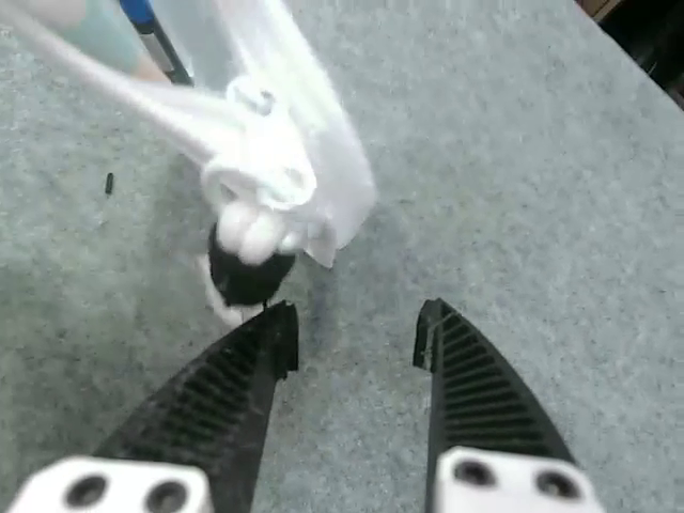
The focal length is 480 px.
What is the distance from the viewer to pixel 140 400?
0.795ft

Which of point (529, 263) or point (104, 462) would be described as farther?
point (529, 263)

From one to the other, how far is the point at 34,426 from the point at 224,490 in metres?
0.198

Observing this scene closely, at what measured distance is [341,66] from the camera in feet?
1.105

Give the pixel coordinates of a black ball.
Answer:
[248, 280]

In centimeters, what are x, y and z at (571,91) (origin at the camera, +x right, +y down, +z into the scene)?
(18.5, -12.6, 38.2)

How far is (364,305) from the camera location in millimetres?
285

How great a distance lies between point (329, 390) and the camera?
26.6cm

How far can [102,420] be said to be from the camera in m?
0.236

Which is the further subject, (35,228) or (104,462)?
(35,228)

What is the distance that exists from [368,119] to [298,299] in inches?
5.31

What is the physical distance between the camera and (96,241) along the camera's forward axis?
262 millimetres

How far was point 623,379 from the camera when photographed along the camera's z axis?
312 mm

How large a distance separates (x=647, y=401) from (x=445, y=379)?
282 mm

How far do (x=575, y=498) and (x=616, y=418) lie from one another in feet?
0.915

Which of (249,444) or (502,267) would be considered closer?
(249,444)

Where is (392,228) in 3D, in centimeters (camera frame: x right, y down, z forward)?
(3.6, -1.5, 30.6)

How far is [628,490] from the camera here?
29.0 cm
